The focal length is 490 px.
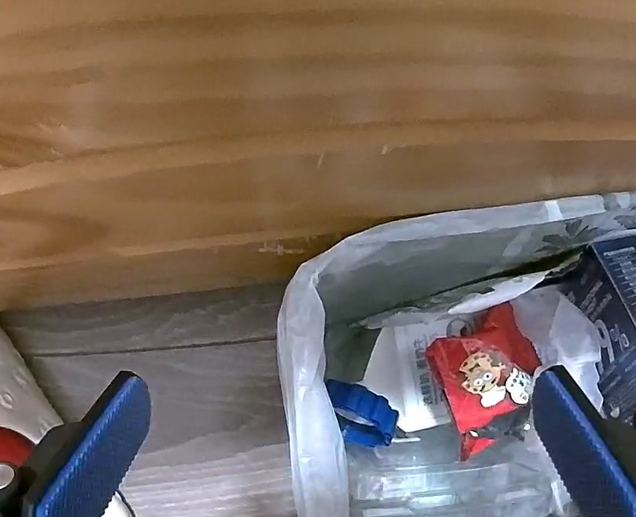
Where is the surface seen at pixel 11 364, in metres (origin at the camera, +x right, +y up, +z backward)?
(-0.223, -0.079, -0.295)

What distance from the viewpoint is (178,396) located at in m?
0.337

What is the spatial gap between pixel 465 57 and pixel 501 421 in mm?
201

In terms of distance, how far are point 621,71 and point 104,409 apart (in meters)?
0.145

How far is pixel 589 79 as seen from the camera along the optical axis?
3.97 inches

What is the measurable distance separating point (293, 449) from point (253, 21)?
13.8cm

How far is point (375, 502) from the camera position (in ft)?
0.765

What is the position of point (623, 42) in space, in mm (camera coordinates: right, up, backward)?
(69, 48, -85)

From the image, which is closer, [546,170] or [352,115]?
[352,115]

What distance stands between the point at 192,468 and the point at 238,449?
38 mm

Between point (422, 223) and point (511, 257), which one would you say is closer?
point (422, 223)

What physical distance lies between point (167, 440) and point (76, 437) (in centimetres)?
26.9

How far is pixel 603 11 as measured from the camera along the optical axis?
2.99 inches

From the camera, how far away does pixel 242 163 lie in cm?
12.6

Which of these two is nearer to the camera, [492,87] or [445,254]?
[492,87]

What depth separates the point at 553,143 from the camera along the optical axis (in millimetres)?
135

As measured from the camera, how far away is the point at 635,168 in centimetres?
16.4

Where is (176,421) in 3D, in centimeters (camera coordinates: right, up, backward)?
(-10.4, -12.0, -33.2)

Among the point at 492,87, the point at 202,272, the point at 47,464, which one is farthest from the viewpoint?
the point at 202,272

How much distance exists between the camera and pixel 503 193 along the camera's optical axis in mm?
173

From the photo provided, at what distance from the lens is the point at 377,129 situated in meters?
0.118

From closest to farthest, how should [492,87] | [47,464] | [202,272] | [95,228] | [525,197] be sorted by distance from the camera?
[47,464] < [492,87] < [95,228] < [525,197] < [202,272]

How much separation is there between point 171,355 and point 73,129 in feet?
0.891
